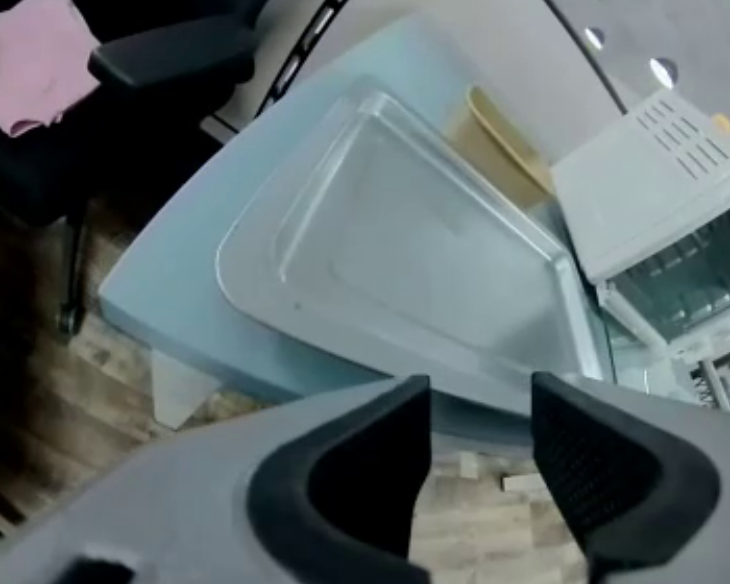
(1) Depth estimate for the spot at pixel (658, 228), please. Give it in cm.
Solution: 24.0 cm.
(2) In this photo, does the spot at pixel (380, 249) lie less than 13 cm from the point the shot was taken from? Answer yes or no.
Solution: No.
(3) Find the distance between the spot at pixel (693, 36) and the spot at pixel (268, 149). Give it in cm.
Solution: 575.0 cm.
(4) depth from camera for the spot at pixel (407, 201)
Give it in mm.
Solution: 226 mm.
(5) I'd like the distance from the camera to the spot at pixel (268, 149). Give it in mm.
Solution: 171 mm.
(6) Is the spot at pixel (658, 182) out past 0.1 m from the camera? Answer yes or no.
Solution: Yes.
